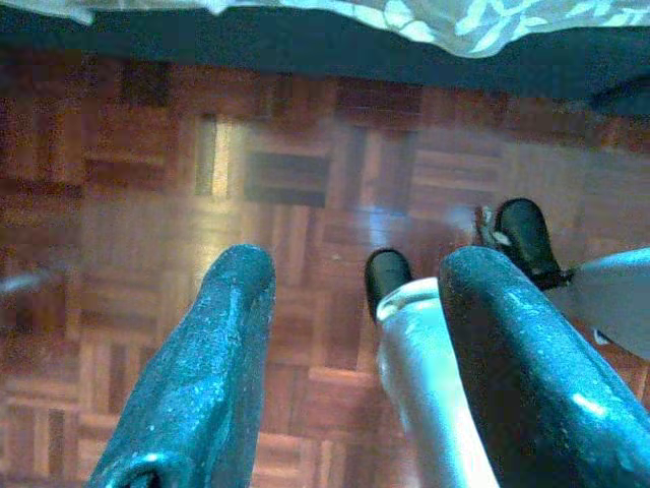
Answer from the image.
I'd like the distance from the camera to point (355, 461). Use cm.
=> 69.6 centimeters.
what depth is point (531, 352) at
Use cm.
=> 6.3 centimeters.
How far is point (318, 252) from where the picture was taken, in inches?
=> 25.7 inches.
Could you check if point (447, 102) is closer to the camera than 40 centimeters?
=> Nope.
